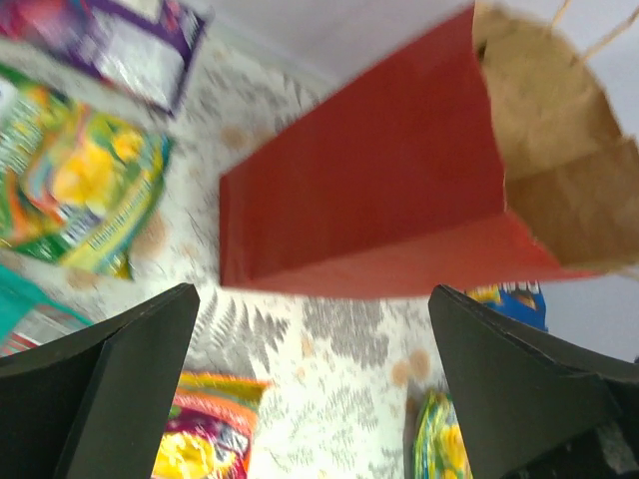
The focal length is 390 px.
From where the picture was taken, the surface at 282,221 is about 11 inches away.
The surface at 461,403 lies at roughly 5 inches from the camera.
A string stretched from the surface at 461,403 to the surface at 282,221 would measure 8 inches.
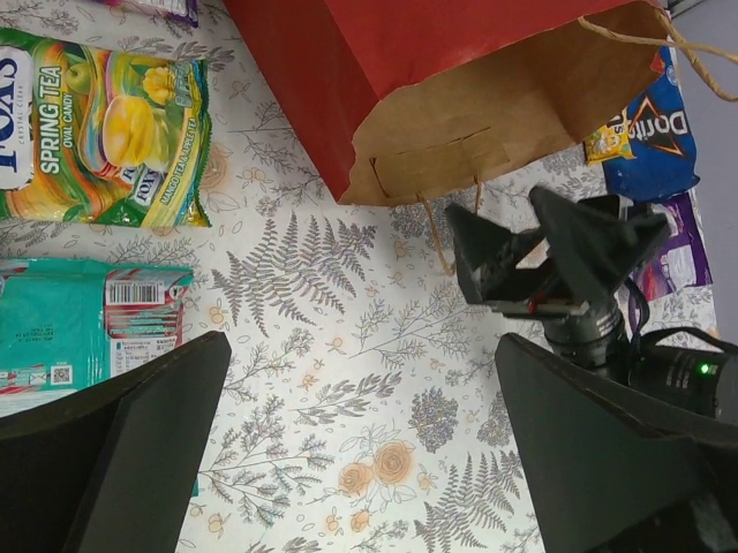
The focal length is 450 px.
From where the picture was taken, the surface at 379,303 is about 17 inches away.
The surface at 525,78 lies at roughly 18 inches from the camera.
A string stretched from the surface at 43,247 to the surface at 343,165 would measure 9 inches.
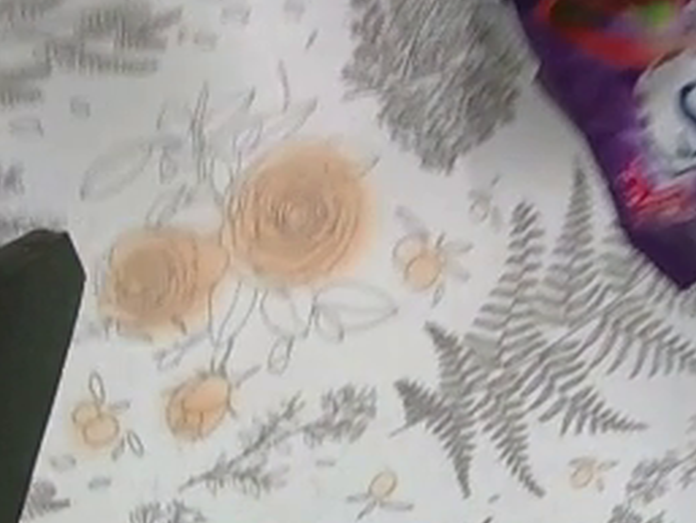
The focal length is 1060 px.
From where the picture was taken, the surface at 60,499 is about 11 inches away.
The surface at 567,269 lies at roughly 13 inches from the camera.
A string stretched from the surface at 50,375 to the surface at 681,264 would measure 6 inches.
